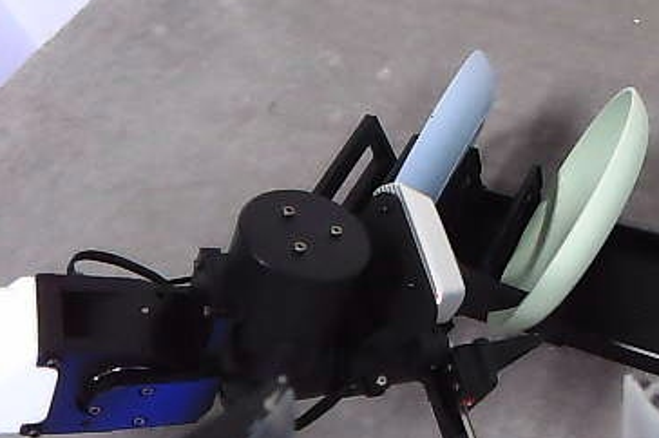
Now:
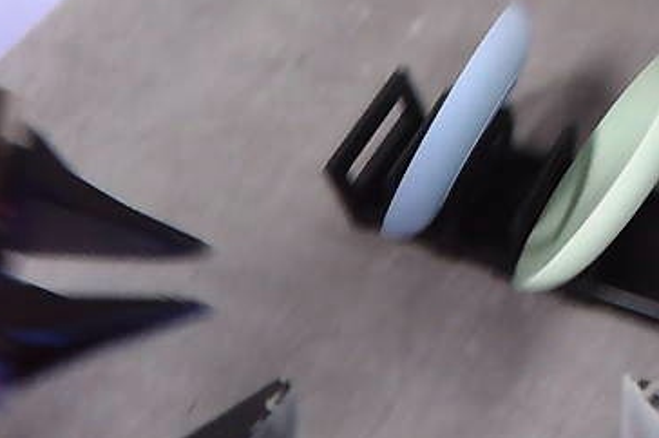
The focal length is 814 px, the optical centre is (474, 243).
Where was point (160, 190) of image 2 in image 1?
[134, 242]
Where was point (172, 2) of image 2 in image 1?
[143, 53]
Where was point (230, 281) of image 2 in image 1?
hidden
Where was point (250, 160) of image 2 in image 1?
[223, 208]
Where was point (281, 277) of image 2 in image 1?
hidden
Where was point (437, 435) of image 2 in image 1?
out of view
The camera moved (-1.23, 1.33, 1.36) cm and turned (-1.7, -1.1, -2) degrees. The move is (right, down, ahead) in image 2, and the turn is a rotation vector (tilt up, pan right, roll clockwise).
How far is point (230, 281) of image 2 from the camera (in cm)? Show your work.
Match in image 1: hidden, so can't triangulate
Depth by eye ≈ 68.4 cm
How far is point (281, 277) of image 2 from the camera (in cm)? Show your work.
Match in image 1: hidden, so can't triangulate
Depth by eye ≈ 67.7 cm
